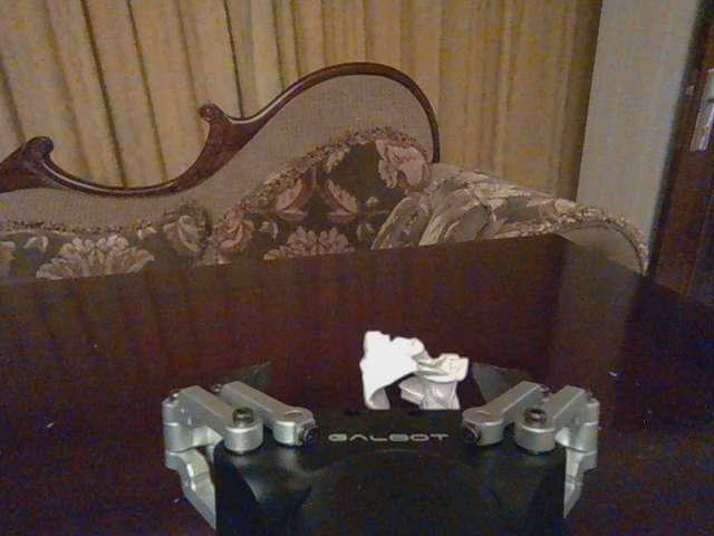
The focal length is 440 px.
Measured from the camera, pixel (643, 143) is 156.6 cm away.
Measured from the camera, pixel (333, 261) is 44.0 cm away.
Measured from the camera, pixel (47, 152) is 144.2 cm away.
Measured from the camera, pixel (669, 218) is 147.6 cm away.
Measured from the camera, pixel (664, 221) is 149.6 cm away.
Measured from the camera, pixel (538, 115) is 220.8 cm away.
